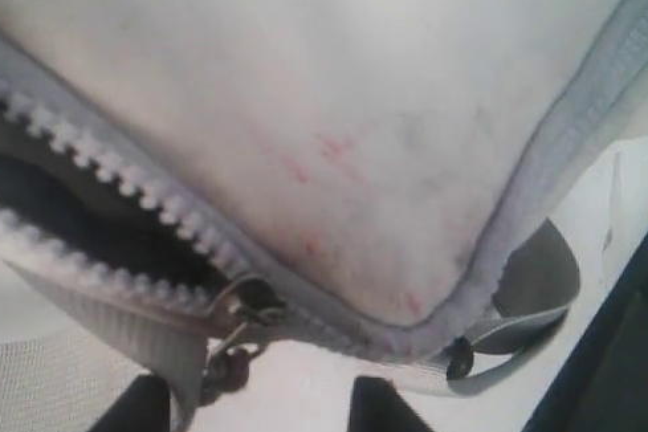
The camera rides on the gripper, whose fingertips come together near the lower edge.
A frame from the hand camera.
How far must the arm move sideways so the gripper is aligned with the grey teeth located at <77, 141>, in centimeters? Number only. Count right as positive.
-2.8
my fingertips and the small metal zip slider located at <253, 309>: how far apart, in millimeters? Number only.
22
